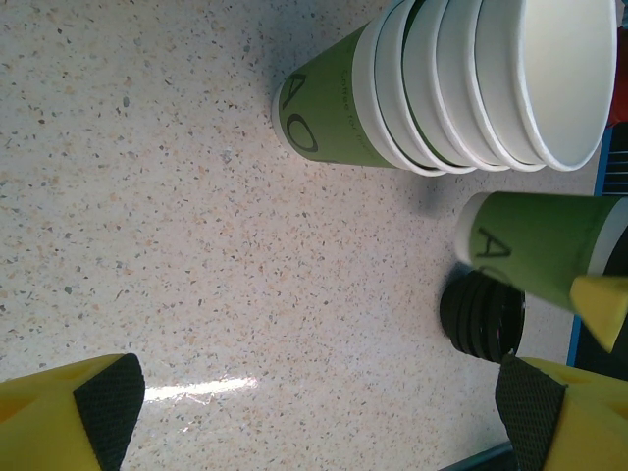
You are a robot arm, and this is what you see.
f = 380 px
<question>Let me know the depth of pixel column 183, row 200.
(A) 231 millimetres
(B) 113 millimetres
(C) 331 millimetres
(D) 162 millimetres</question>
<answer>A</answer>
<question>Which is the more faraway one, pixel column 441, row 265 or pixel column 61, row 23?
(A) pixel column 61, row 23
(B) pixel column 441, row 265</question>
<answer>B</answer>
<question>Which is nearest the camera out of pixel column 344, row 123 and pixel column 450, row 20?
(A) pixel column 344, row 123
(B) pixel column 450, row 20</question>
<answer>B</answer>
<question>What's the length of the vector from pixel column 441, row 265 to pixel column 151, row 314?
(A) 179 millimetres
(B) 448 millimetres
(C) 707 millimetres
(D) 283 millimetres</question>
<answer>D</answer>
